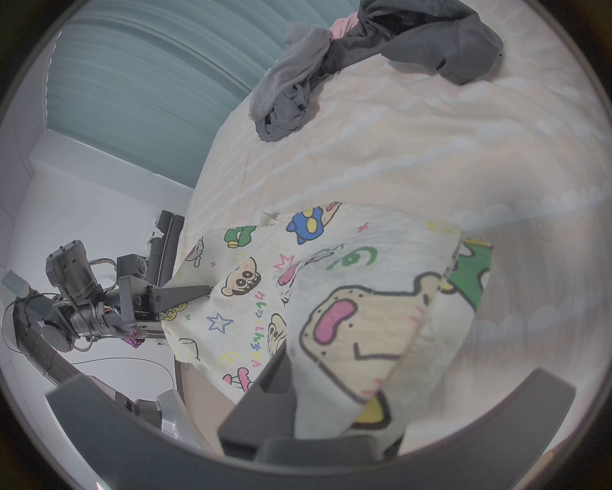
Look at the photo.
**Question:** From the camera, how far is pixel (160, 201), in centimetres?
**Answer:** I'd say 169.1 centimetres.

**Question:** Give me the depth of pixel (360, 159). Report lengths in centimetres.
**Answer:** Pixel (360, 159) sits about 16.4 centimetres away.

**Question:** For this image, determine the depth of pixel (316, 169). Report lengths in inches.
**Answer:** It's about 8.1 inches away.

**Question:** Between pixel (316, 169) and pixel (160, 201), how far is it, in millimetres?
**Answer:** About 2467 millimetres, straight-line.

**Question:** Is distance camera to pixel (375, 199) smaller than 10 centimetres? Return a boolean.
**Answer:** false

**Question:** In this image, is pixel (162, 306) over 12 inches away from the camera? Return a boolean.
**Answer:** false

